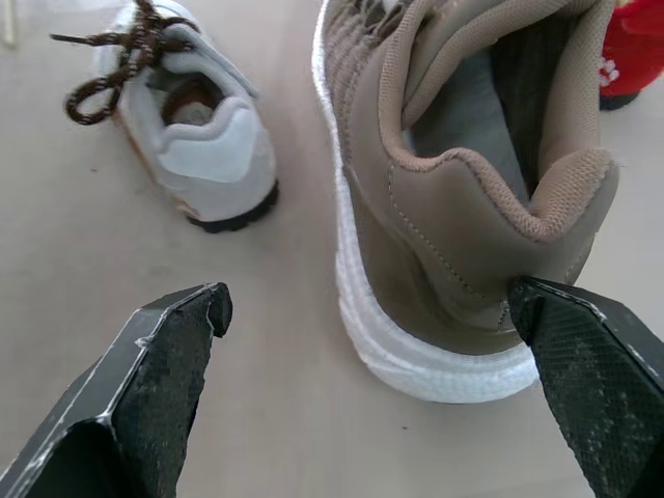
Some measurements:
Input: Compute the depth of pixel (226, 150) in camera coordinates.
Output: ~176mm
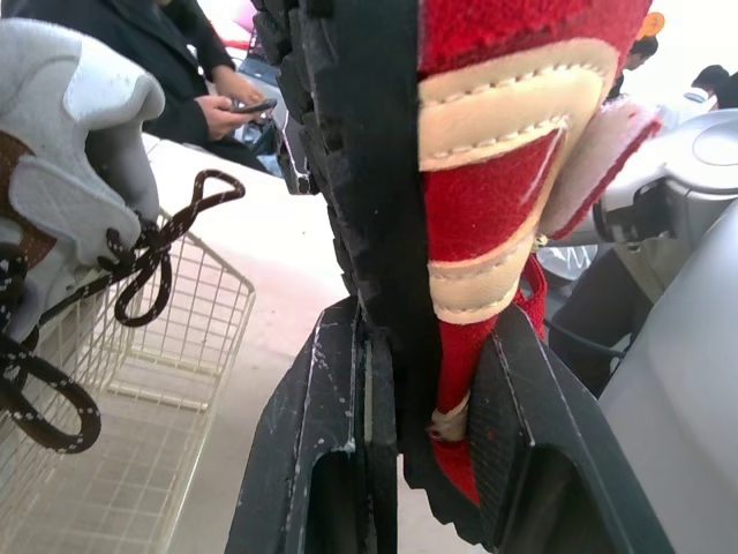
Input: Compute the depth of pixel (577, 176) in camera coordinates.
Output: ~61mm
